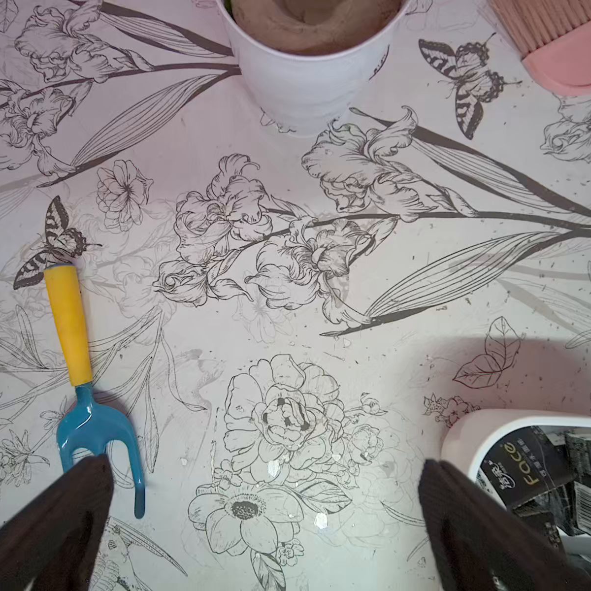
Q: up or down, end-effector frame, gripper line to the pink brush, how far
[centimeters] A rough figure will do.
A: up 14 centimeters
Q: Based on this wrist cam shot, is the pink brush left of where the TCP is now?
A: no
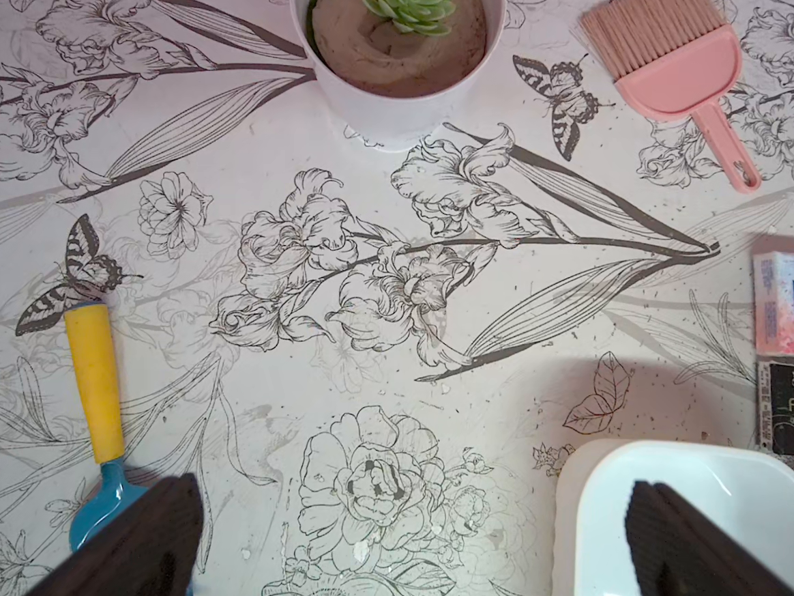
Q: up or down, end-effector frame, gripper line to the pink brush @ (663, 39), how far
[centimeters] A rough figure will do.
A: up 6 centimeters
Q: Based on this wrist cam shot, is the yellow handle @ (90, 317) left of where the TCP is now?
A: yes
